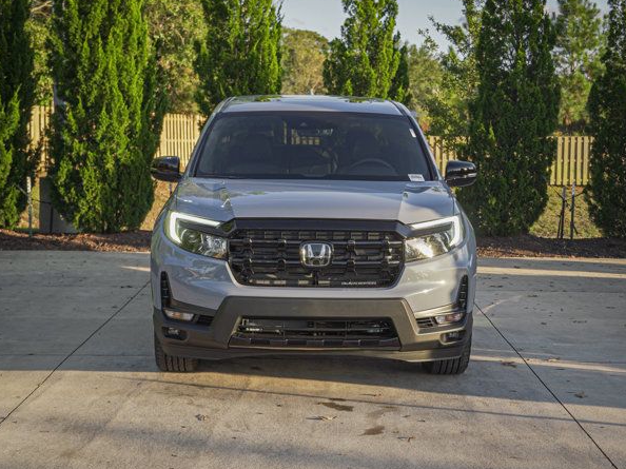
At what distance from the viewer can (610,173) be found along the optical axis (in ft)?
49.7

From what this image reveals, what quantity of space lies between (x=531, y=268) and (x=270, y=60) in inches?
273

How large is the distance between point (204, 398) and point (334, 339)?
34.7 inches

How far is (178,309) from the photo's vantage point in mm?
6079

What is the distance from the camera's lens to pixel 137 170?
15196 millimetres

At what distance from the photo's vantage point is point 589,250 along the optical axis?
47.2 ft

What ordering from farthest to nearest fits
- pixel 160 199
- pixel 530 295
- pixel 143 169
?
pixel 160 199 > pixel 143 169 > pixel 530 295

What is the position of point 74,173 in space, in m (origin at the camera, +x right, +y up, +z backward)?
(-3.58, 0.92, -14.78)

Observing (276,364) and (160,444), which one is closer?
(160,444)

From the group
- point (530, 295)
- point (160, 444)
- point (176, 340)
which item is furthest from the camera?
point (530, 295)

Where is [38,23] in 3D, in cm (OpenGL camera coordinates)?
(-807, 620, -2897)

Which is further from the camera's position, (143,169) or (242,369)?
(143,169)

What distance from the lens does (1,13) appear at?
1446 cm

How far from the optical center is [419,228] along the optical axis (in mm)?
6096

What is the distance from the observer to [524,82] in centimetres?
1534

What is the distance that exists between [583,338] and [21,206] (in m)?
9.74

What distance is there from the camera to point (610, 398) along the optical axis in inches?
241

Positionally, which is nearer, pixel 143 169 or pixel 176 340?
pixel 176 340

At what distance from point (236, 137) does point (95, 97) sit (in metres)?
7.70

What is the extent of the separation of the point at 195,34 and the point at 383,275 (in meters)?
27.3

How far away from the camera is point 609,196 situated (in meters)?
15.1

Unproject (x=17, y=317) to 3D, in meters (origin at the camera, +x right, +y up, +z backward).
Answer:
(-2.56, -0.72, -8.53)

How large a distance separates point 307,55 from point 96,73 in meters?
58.0
